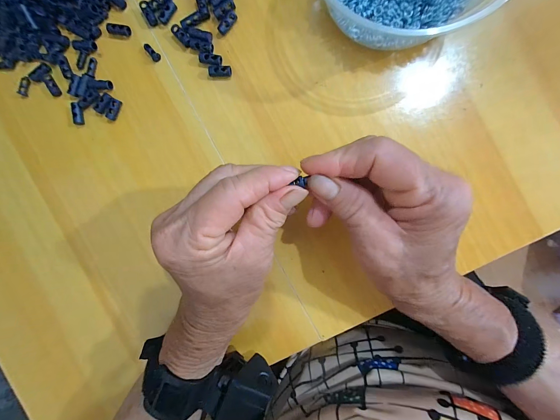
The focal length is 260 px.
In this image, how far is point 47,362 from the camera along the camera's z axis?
0.251 metres

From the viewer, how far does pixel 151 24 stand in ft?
0.714

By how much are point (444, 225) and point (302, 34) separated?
0.598ft

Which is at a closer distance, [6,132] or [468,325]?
[468,325]

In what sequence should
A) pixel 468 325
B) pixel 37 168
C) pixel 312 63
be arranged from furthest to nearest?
pixel 37 168, pixel 312 63, pixel 468 325

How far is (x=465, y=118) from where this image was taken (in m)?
0.203

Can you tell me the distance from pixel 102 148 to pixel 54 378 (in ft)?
0.752

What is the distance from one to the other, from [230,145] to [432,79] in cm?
17.1

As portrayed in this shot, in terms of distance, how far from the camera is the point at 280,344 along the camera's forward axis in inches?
9.03

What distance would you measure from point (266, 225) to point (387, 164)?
73 mm

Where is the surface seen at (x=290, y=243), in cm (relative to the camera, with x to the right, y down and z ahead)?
(0.9, 2.9, 22.2)

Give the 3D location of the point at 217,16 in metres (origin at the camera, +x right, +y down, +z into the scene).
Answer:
(-0.052, -0.159, 0.212)

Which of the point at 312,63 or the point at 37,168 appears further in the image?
the point at 37,168

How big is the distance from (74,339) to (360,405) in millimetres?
267

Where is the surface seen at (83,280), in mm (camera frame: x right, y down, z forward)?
(-184, 66, 242)

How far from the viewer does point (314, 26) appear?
20.7 centimetres

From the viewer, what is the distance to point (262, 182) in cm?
13.9

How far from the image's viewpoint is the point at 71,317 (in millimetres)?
249

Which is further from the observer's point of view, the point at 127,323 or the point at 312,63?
the point at 127,323

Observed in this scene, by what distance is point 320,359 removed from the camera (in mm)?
272

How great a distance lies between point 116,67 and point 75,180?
0.353 feet

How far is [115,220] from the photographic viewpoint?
23.5cm

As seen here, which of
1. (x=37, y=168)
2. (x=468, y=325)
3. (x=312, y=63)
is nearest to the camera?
(x=468, y=325)
